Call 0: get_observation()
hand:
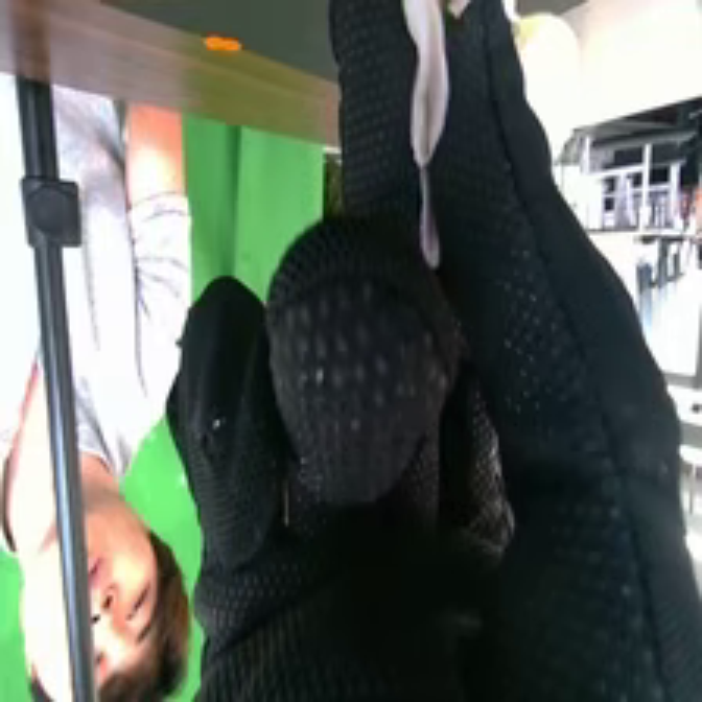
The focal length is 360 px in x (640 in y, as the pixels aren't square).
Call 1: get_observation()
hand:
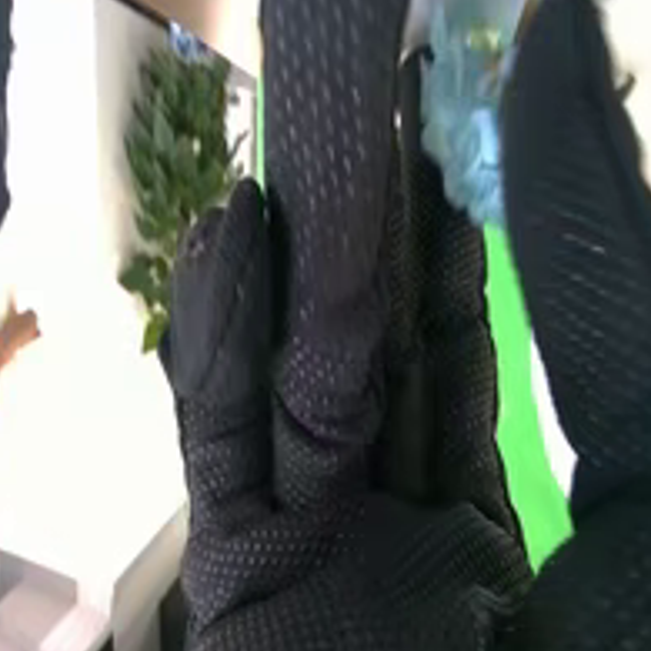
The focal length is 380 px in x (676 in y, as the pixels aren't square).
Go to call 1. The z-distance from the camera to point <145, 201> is 199.6cm.
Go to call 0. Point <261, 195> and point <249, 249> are 10.7cm apart.
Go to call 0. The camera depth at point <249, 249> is 116.6cm.
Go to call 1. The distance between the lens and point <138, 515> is 244.6cm.
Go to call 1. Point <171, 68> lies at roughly 195.8cm from the camera.
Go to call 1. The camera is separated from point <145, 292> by 208.2cm.
